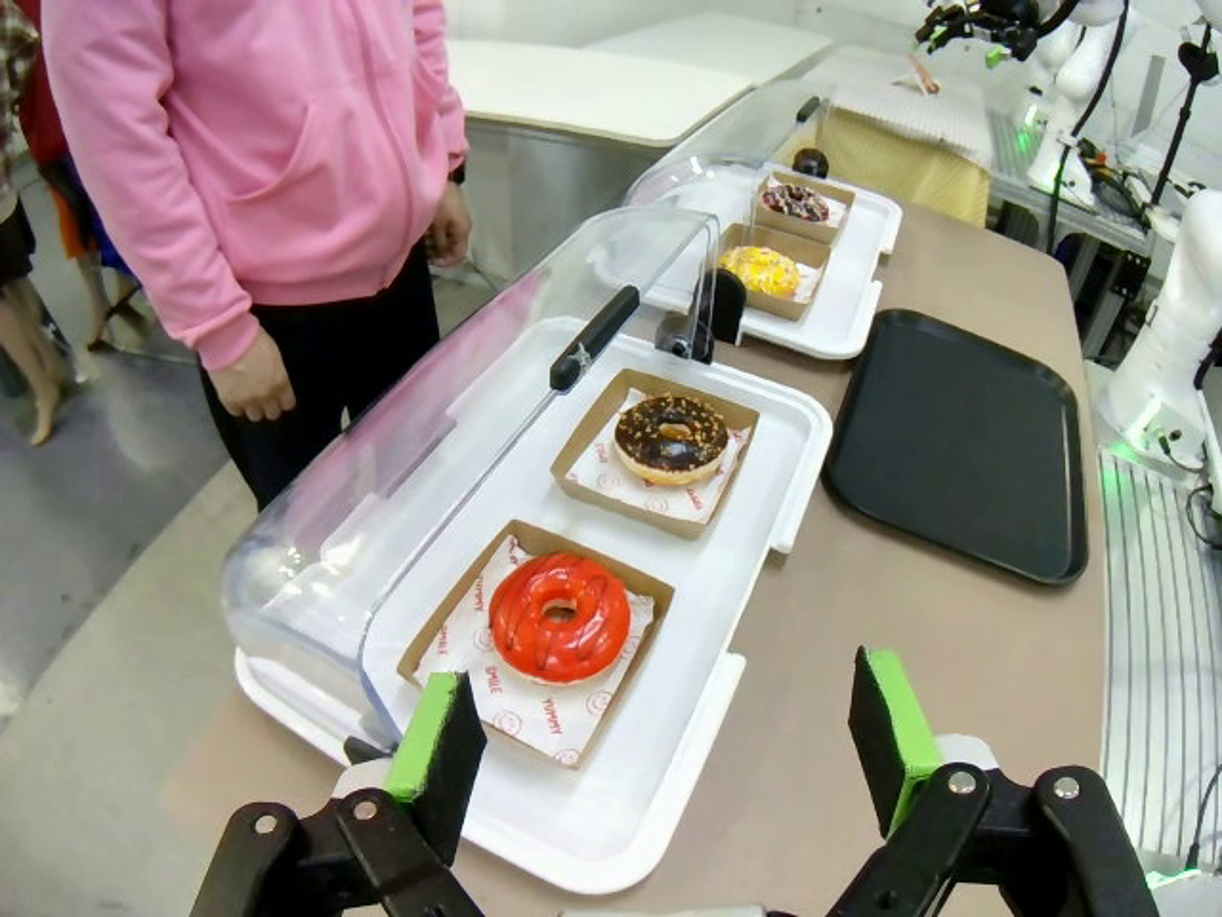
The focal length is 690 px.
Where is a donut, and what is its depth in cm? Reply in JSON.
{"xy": [558, 612], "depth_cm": 45.5}
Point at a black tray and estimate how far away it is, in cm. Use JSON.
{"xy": [957, 449], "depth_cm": 61.6}
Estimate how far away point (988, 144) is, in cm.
154.1
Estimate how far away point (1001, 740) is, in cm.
41.3
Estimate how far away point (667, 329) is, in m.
0.658
